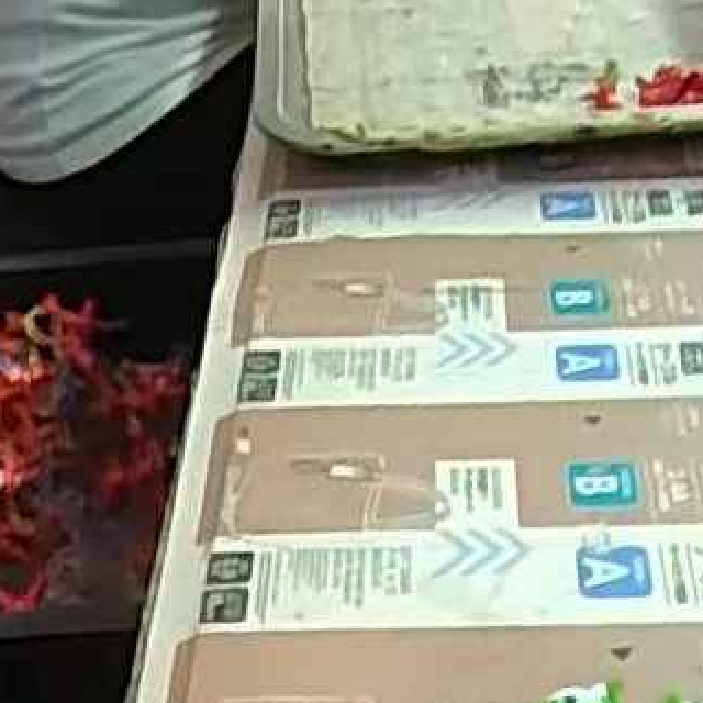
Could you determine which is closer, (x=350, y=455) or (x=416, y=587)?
(x=416, y=587)

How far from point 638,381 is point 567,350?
27 millimetres

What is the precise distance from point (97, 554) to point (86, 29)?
0.444 metres

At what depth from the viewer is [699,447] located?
43.4cm

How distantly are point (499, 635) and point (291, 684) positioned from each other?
56mm

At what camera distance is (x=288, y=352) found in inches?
19.36

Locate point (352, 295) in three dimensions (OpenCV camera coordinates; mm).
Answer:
(1, -19, 509)

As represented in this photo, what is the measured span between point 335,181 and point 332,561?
7.94 inches

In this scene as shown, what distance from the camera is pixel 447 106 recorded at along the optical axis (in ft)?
2.016

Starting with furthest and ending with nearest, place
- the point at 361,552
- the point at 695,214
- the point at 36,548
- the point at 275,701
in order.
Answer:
the point at 36,548, the point at 695,214, the point at 361,552, the point at 275,701

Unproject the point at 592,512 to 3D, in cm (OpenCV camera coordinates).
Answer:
(6.8, 4.6, 41.5)

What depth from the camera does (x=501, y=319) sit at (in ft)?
1.626

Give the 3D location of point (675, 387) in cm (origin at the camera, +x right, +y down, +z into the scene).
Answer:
(10.1, 1.1, 46.0)

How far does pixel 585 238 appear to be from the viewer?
0.534 metres

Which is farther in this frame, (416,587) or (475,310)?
(475,310)

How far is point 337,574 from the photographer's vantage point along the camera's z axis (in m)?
0.403

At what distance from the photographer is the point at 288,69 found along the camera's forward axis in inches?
24.29

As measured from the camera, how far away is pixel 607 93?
2.042 ft

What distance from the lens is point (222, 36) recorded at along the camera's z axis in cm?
104.0

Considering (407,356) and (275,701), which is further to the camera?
(407,356)

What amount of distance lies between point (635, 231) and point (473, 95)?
0.384ft

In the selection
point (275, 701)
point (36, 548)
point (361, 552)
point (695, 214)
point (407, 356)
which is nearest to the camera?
point (275, 701)

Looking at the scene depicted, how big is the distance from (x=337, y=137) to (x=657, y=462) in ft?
0.642
